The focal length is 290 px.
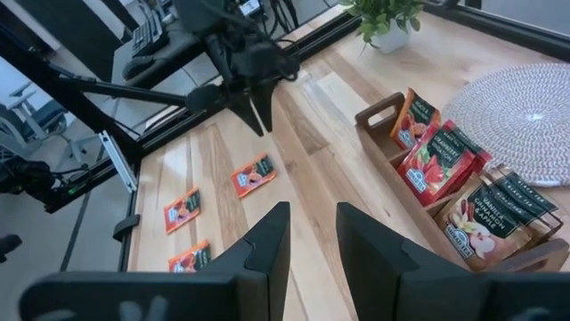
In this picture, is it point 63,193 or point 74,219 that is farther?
point 74,219

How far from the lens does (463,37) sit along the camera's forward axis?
49.6 centimetres

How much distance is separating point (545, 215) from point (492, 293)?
0.259 m

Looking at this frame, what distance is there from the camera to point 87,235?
2.072m

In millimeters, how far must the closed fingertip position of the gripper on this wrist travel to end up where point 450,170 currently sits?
233

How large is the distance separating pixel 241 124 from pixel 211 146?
0.080 meters

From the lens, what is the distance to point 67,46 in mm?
3121

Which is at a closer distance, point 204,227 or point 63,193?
point 204,227

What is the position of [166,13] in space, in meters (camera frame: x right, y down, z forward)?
(-0.506, -0.628, 1.212)

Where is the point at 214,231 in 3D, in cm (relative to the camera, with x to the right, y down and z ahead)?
(-11.3, 10.8, 45.7)

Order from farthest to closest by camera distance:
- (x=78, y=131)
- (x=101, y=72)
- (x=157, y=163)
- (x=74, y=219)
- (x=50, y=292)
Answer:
1. (x=101, y=72)
2. (x=78, y=131)
3. (x=74, y=219)
4. (x=157, y=163)
5. (x=50, y=292)

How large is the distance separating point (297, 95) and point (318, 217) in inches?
11.67

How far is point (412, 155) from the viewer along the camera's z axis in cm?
33.1

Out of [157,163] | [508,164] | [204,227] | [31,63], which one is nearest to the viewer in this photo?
[508,164]

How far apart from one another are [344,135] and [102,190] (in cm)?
59.9

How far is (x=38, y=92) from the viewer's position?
9.118 feet

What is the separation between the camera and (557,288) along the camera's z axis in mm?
36

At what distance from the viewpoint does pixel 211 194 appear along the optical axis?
20.30 inches

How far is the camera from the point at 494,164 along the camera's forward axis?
264 millimetres

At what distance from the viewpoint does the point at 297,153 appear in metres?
0.489

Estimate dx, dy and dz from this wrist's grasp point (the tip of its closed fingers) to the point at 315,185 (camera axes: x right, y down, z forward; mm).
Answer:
(34, 14, 321)

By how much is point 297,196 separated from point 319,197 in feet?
0.114

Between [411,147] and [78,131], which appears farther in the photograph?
[78,131]

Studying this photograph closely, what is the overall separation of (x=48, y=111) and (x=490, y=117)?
354.1 cm

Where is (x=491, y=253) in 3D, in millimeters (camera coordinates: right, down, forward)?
(173, 76, 242)

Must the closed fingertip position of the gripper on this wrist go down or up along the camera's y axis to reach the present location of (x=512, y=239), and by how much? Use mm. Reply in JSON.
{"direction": "down", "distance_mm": 42}

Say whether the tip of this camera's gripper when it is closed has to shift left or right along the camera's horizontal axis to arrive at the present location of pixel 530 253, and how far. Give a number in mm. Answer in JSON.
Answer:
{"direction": "right", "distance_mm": 174}
